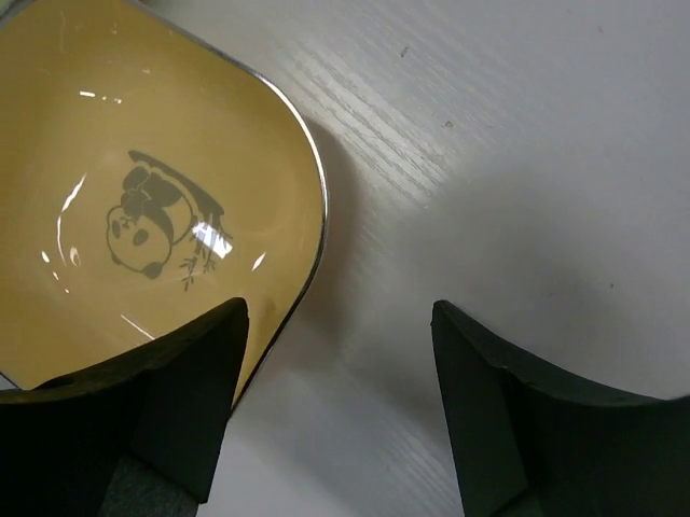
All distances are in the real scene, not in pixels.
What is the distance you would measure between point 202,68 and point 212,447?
0.397ft

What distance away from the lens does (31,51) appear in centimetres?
15.0

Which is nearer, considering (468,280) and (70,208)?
(468,280)

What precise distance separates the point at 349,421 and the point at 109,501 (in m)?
0.107

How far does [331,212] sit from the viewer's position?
160 millimetres

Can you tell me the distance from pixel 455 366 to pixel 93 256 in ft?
0.527

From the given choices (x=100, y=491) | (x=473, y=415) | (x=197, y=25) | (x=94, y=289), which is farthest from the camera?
(x=94, y=289)

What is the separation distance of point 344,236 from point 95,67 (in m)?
0.116

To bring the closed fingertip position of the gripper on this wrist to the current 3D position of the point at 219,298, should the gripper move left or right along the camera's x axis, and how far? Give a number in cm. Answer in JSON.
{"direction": "left", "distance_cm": 4.9}

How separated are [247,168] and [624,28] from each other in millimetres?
136

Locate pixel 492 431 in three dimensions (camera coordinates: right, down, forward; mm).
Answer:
(26, 34, 80)

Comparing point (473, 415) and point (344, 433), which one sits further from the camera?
point (344, 433)

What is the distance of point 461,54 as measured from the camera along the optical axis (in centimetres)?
14.4

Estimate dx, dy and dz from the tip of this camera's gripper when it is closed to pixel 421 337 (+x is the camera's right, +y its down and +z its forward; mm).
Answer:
(30, 11, 8)

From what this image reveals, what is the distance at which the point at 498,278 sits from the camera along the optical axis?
149 mm

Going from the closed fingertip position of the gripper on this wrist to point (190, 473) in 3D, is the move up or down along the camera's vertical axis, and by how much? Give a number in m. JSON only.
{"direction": "down", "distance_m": 0.031}

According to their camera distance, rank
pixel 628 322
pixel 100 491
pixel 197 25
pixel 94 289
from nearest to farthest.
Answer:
pixel 100 491 → pixel 628 322 → pixel 197 25 → pixel 94 289

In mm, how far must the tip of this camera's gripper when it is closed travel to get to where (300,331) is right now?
26

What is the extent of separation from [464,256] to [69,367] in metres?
0.161

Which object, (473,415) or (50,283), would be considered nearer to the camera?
(473,415)

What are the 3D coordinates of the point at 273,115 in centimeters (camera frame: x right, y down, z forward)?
(-2.7, -4.6, 13.9)

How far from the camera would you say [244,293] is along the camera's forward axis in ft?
0.550

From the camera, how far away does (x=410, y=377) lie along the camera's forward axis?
0.523ft

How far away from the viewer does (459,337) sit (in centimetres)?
10.6

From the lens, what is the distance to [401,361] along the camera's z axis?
0.523ft

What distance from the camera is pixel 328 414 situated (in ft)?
0.550

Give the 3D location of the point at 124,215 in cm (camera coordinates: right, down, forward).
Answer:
(-9.7, -1.7, 17.8)
